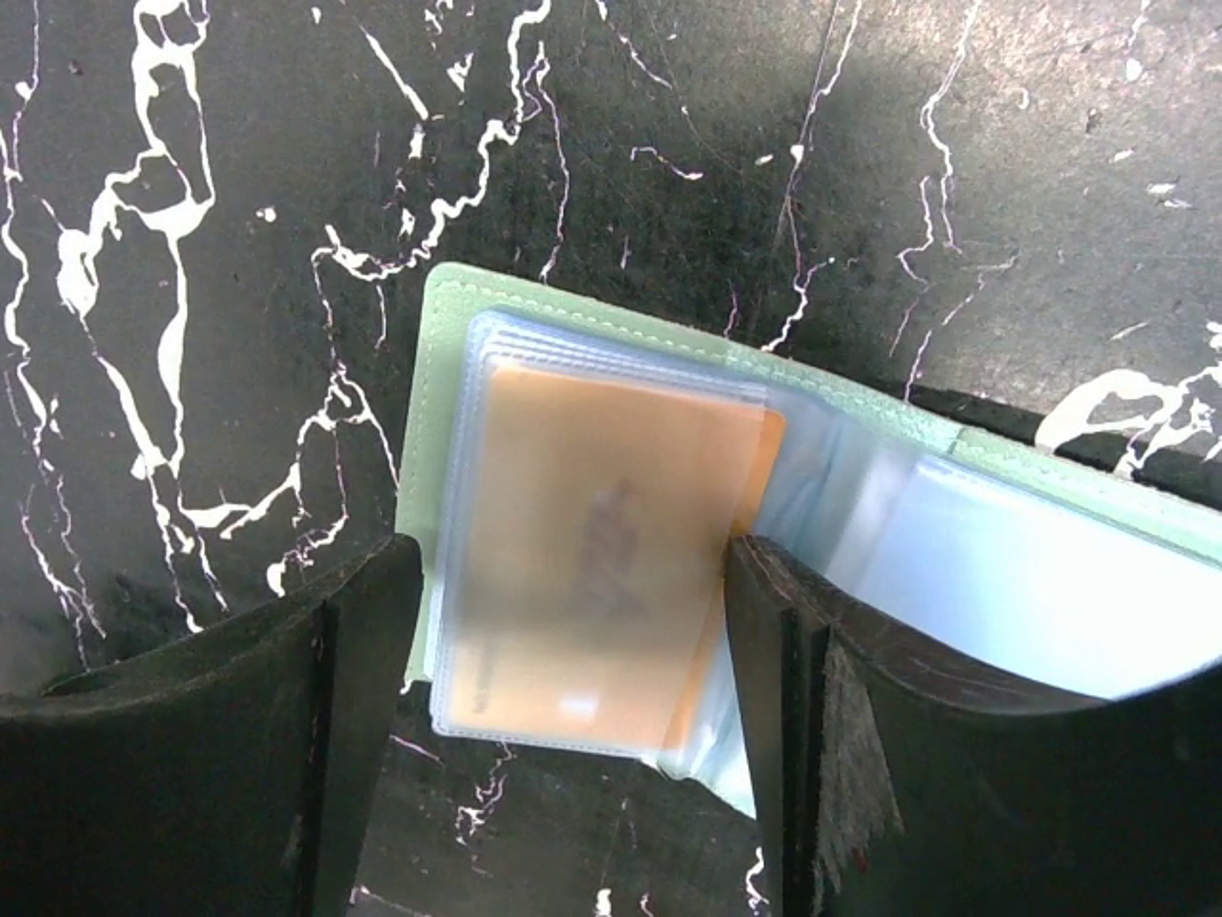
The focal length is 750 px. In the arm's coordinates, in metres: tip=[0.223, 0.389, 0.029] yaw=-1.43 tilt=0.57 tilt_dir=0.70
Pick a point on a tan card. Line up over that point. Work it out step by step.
Tan card: at (613, 486)
Where the gripper would land: (572, 548)
Error right in the image ≈ 0.007 m
Error up in the image ≈ 0.014 m
Image right, in the arm's axes = (cos(yaw), sin(yaw)) = (cos(-1.43), sin(-1.43)) = (0.140, -0.990)
Image up, in the arm's axes = (-sin(yaw), cos(yaw)) = (0.990, 0.140)
Move = error right · image right + error up · image up = 0.007 · (0.140, -0.990) + 0.014 · (0.990, 0.140) = (0.015, -0.005) m
Target = tip + move = (0.223, 0.389) + (0.015, -0.005) = (0.238, 0.384) m
Distance to move = √(0.015² + (-0.005)²) = 0.016 m
Already lined up (within 0.02 m)? 0.016 < 0.02, so yes
